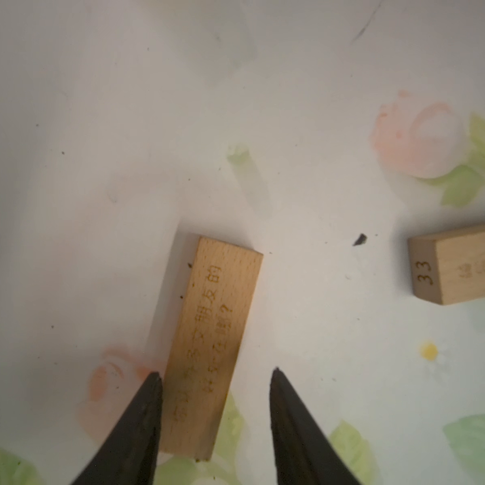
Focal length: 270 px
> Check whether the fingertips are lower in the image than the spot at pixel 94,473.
No.
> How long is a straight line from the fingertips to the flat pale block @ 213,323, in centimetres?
My estimate: 2.0 cm.
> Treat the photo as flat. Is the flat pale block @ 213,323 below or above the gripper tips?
The flat pale block @ 213,323 appears above the gripper tips in the photo.
